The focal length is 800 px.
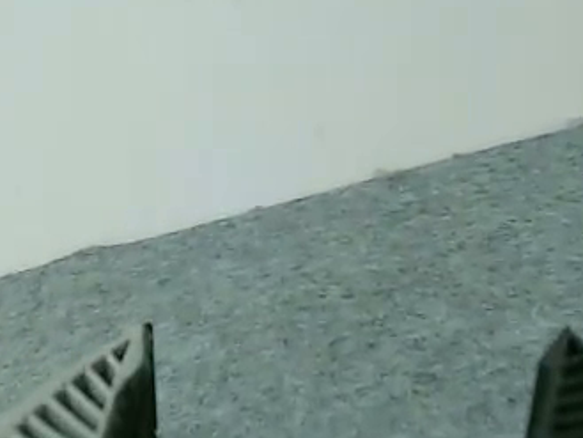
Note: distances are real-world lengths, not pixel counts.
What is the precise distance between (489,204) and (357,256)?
0.254 ft

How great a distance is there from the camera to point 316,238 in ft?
1.446

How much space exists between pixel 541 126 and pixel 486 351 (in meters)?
0.190

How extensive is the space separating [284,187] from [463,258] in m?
0.125

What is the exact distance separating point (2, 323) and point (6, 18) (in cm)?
16.6

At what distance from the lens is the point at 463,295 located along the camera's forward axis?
14.79 inches

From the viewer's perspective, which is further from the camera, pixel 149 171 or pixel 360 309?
pixel 149 171

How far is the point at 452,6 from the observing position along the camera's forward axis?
1.442 ft

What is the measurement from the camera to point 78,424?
3.82 inches

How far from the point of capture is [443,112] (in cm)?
46.9

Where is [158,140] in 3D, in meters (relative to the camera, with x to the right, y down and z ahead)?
(-0.077, -0.045, 0.456)

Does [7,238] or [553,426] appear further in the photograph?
[7,238]

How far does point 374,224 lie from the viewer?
0.441 m

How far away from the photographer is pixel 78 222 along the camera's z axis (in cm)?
47.5

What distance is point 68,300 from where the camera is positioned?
1.450ft

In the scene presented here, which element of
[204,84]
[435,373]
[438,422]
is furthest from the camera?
[204,84]

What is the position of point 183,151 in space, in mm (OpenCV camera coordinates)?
(-63, -39, 461)

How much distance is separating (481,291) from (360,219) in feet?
0.307

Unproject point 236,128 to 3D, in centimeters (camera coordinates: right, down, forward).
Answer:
(-3.2, -5.2, 45.8)

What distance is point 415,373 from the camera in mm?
339

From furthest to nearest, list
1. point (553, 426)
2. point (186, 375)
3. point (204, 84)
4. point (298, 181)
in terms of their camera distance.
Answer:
point (298, 181)
point (204, 84)
point (186, 375)
point (553, 426)

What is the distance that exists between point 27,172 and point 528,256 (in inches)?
10.92

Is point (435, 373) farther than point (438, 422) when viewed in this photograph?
Yes
